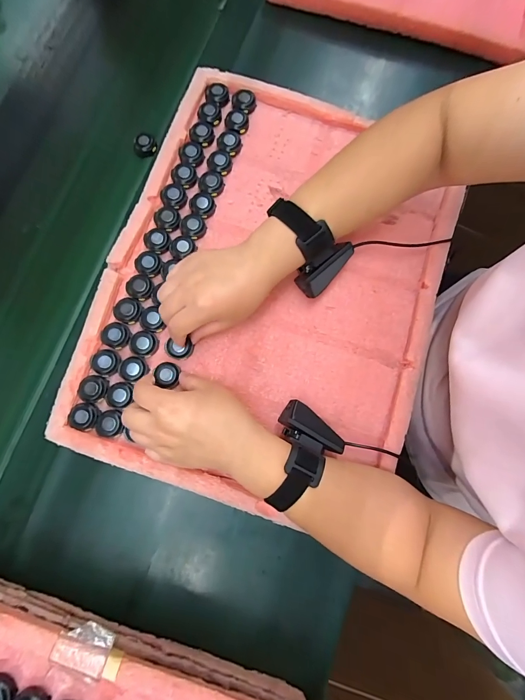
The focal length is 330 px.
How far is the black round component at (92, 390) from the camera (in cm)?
35.9
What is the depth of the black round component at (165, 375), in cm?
36.9
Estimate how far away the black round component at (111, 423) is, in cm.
35.3
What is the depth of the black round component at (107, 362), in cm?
36.4
